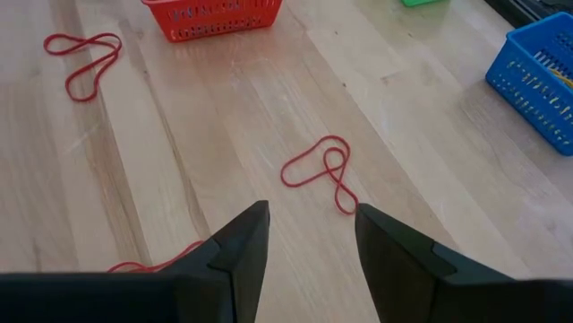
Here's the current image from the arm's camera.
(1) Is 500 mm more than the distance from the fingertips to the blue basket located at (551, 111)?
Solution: Yep.
